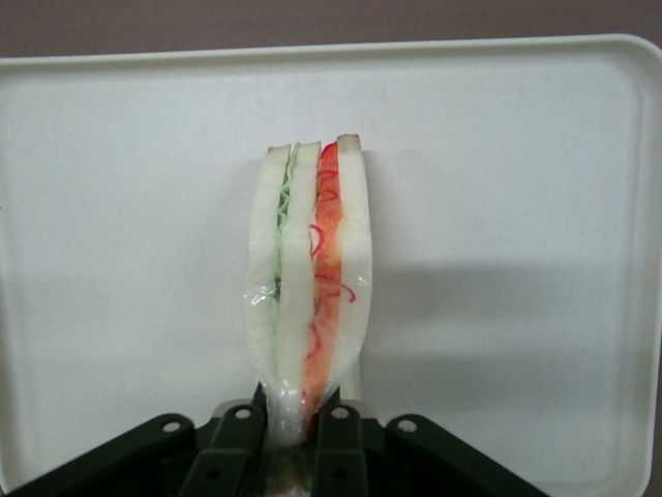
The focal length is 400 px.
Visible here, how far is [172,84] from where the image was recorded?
0.710 feet

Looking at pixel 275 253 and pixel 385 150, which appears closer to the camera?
pixel 275 253

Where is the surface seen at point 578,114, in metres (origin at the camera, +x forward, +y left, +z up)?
(0.211, -0.130, 0.074)

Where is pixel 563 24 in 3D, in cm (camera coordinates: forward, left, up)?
(20.6, -11.9, 11.9)

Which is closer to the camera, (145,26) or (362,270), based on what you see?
(362,270)

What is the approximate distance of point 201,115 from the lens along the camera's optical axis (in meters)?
0.218

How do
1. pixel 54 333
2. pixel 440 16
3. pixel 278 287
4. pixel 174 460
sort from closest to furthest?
pixel 174 460, pixel 278 287, pixel 440 16, pixel 54 333

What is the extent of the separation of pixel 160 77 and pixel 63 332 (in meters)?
0.159

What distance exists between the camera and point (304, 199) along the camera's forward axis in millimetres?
156

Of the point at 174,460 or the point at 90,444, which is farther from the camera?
the point at 90,444

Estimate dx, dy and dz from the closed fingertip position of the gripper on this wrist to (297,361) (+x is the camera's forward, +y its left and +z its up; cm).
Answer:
(-4.2, -0.1, 2.0)

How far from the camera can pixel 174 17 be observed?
0.213m

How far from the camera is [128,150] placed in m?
0.222

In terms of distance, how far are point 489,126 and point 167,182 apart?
17.9cm

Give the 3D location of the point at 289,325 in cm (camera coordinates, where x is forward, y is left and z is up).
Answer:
(12.7, 1.4, -2.3)

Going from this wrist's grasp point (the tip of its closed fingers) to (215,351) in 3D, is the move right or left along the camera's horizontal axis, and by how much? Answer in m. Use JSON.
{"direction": "left", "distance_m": 0.057}

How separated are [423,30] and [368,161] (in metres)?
0.073

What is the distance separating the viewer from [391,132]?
216 mm

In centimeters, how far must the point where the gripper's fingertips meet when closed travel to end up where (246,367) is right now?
8.3

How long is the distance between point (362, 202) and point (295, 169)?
34 mm

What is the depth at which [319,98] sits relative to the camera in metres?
0.215

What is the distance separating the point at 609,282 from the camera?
0.221 metres

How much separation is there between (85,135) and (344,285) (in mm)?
182

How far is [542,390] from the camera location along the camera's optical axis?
0.230 metres

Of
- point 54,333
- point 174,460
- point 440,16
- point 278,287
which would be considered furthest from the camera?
point 54,333

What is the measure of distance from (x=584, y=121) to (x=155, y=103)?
23.1cm

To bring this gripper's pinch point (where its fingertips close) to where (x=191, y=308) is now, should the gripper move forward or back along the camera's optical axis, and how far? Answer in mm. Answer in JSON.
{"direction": "forward", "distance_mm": 68}
